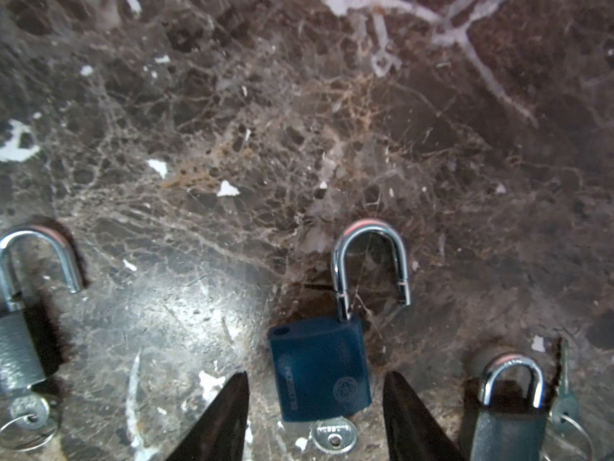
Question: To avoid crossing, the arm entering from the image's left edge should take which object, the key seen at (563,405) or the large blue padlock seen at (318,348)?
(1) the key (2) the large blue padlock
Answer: (2) the large blue padlock

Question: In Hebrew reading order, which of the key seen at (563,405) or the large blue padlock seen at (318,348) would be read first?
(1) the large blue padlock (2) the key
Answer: (2) the key

